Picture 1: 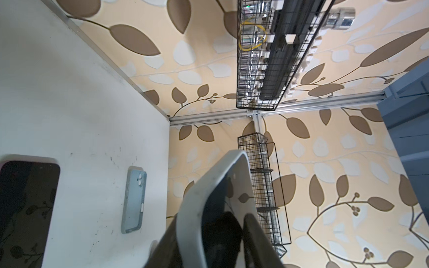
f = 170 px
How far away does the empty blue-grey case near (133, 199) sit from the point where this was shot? 46.4 centimeters from the camera.
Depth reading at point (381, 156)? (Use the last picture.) Roughly 65.7 centimeters.
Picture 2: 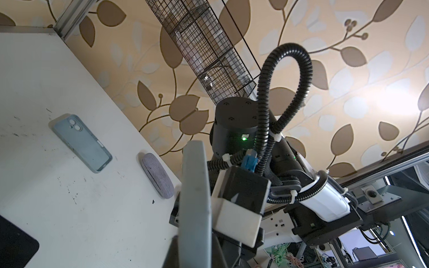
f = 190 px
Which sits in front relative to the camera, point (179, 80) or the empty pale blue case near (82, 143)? The empty pale blue case near (82, 143), by the look of it.
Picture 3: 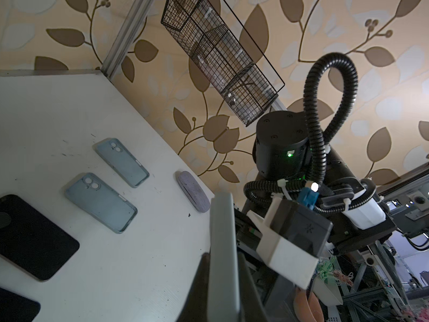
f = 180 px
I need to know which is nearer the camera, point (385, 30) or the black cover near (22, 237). Pretty sure it's the black cover near (22, 237).
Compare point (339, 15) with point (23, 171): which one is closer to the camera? Point (23, 171) is closer.
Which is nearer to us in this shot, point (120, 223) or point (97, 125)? It's point (120, 223).
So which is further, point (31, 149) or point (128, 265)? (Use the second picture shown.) Point (128, 265) is the more distant one.
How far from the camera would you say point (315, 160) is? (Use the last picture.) About 14.5 centimeters.
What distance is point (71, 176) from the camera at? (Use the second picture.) 38.8 centimeters, roughly.
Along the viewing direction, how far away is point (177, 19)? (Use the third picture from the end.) Maybe 35.7 centimeters.
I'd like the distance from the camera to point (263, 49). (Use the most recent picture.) The camera is 57.2 centimeters from point (263, 49).
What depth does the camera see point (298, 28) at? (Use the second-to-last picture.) Its depth is about 59.3 centimeters.
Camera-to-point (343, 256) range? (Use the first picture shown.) Its depth is about 58.6 centimeters.
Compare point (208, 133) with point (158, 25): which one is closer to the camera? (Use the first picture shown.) Point (158, 25) is the nearer one.
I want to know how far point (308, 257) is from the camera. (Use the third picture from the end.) Close to 59.9 centimeters.
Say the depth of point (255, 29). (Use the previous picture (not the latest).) 59.6 centimeters or so.
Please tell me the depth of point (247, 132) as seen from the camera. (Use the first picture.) 77.3 centimeters, roughly.
